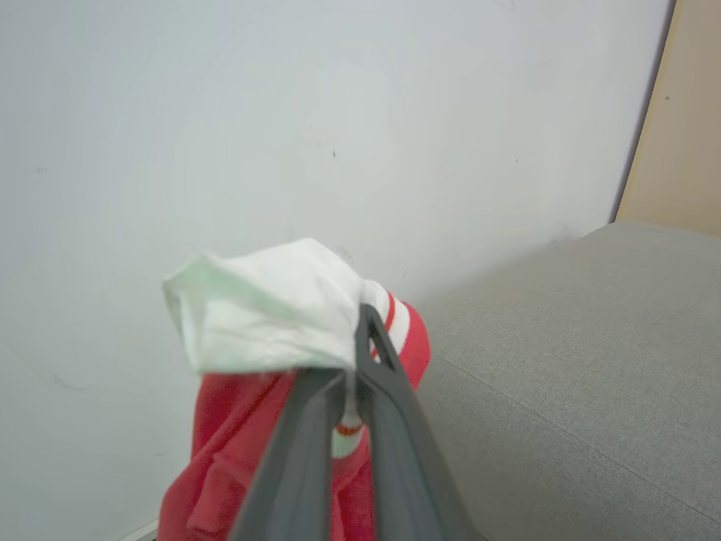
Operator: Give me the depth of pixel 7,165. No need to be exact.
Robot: 328 mm.
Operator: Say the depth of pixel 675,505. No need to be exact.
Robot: 355 mm.
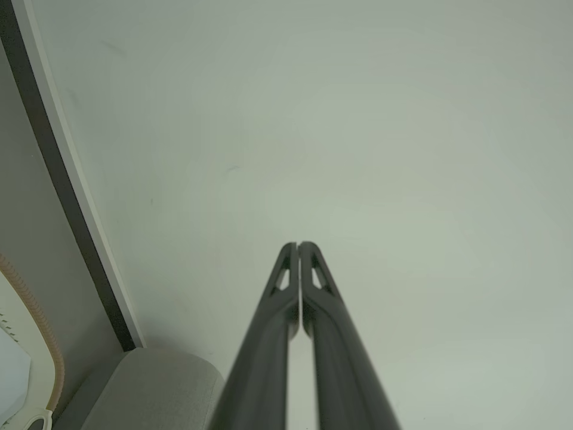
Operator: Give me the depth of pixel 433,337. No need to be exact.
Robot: 762 mm.
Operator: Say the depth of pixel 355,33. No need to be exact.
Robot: 464 mm.
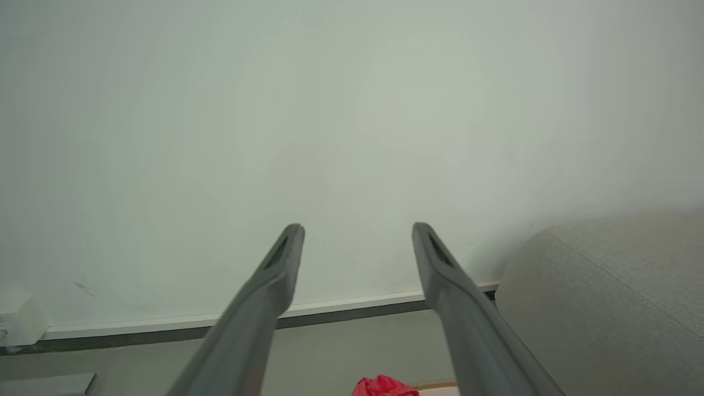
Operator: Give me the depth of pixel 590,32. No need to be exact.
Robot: 494 mm.
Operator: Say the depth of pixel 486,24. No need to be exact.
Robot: 454 mm.
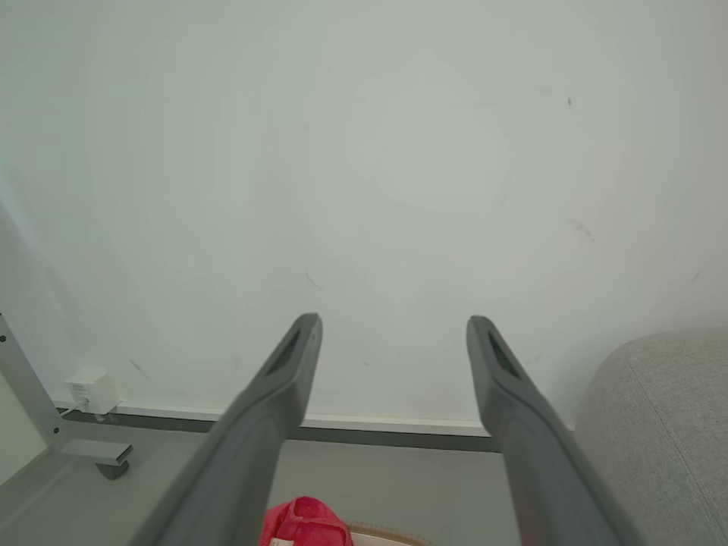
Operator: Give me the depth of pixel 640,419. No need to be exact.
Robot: 313 mm.
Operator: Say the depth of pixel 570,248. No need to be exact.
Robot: 510 mm.
